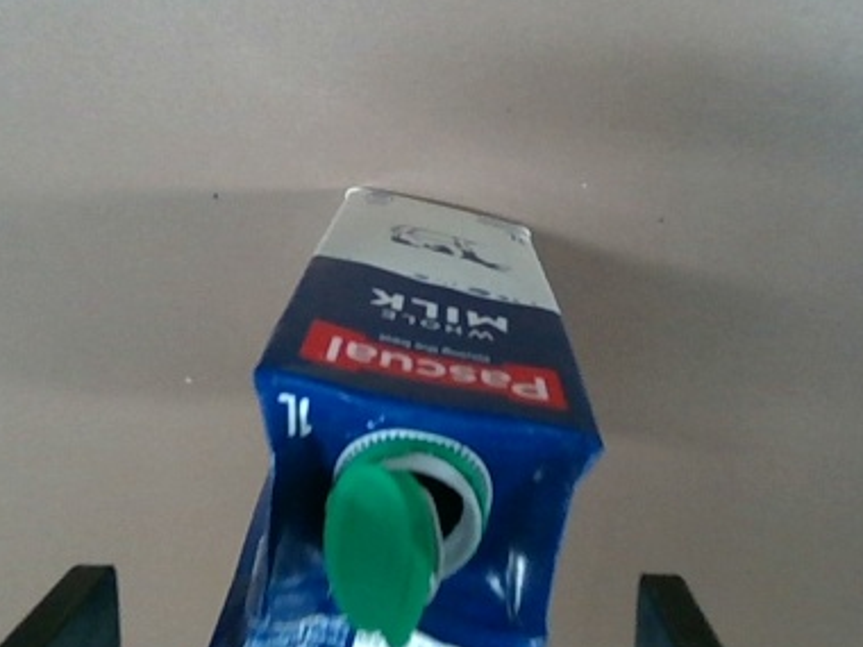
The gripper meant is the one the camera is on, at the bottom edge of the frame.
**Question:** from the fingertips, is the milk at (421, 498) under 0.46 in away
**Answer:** nope

